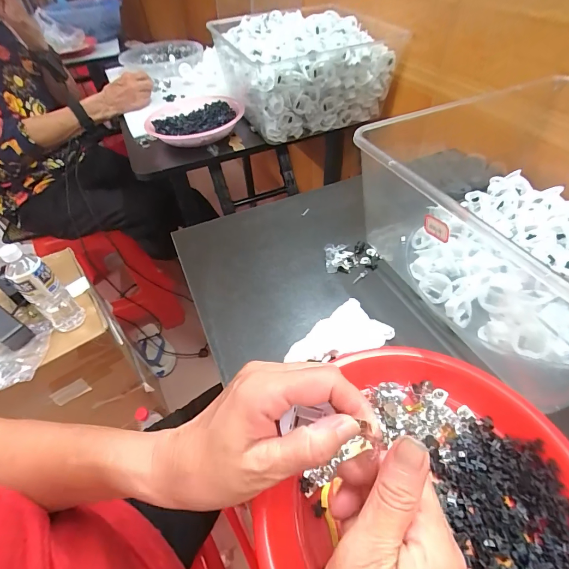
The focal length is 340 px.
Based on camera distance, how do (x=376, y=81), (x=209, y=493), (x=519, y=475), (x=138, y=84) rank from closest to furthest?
(x=209, y=493), (x=519, y=475), (x=376, y=81), (x=138, y=84)

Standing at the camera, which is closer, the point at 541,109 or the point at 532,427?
the point at 532,427

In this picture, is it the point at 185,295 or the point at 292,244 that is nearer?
the point at 292,244

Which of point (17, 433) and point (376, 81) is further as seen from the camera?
point (376, 81)

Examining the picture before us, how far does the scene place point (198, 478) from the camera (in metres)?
0.18

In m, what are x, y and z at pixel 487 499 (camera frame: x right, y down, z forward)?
(0.145, 0.153, 0.246)

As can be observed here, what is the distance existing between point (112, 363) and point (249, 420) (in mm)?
703

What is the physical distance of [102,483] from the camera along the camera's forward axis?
0.21 meters

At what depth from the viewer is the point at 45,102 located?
2.776ft

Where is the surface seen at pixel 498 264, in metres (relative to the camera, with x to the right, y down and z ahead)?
(0.232, -0.022, 0.374)

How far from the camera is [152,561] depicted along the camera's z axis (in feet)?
1.03

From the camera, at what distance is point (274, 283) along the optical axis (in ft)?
1.33

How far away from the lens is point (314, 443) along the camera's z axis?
182 millimetres

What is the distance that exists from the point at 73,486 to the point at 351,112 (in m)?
0.70

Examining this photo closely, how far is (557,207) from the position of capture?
0.41 m

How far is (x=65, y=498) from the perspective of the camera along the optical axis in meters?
0.24

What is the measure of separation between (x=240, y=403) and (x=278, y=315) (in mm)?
193

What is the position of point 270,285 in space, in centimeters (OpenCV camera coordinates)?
(-1.7, 0.1, 40.6)

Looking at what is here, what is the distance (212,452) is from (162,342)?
109.7 cm

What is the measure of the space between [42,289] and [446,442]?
26.96 inches

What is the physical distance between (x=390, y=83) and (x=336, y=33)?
142 millimetres

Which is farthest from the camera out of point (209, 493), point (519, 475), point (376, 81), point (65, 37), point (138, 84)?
point (65, 37)

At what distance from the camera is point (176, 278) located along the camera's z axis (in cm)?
116.7
